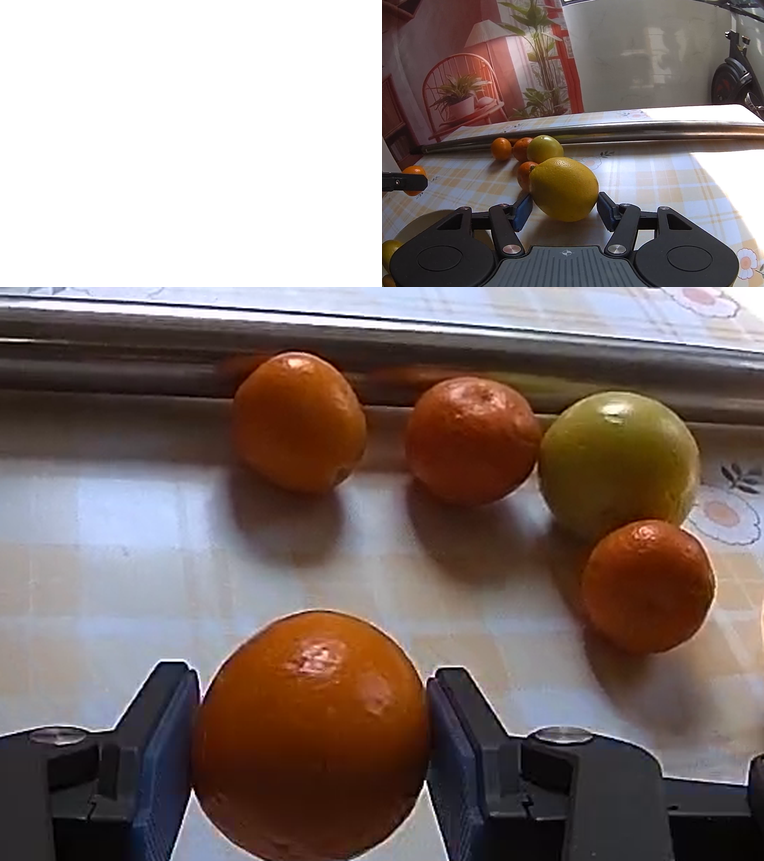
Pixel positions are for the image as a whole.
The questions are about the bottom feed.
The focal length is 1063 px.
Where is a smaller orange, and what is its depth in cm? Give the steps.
Pixel: (647, 625)
Edges: (619, 651), (672, 525)
Size in the image = √((672 - 619)² + (651 - 525)²) = 137 px
Actual size ≈ 3.7 cm
Depth = focal length · actual size / size in the image = 1063 · 3.7 / 137 = 28.7 cm
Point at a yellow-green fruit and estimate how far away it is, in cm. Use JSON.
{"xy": [619, 463], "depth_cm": 29.2}
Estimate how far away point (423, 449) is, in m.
0.299
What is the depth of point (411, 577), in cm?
28.6
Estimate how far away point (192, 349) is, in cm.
31.1
